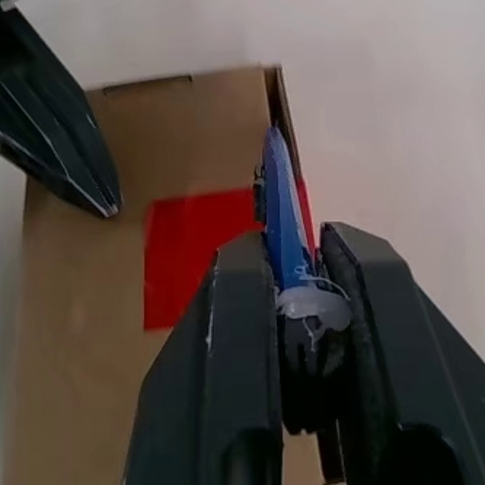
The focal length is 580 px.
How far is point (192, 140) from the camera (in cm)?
20.5
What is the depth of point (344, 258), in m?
0.084
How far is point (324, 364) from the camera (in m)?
0.069
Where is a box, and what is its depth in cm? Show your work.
Pixel: (108, 284)
Endpoints: (4, 461), (226, 71)
Span in the image = √((226 - 4)² + (461 - 71)²) = 449 px
Real span ≈ 14.7 cm
Distance = focal length × real span / span in the image = 580 × 14.7 / 449 = 19.0 cm
